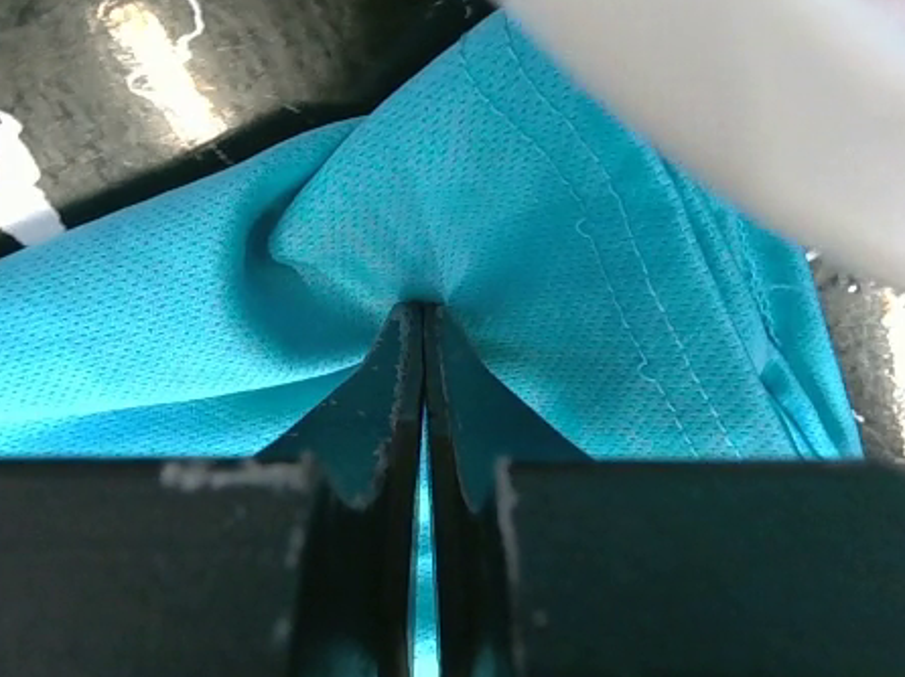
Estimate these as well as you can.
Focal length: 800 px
From the wrist camera view, how far is the white basket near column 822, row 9 from the fingertips, in mm?
119
Hey, is the teal cloth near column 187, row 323 within 79 millimeters of your fingertips right now? True or false?
true
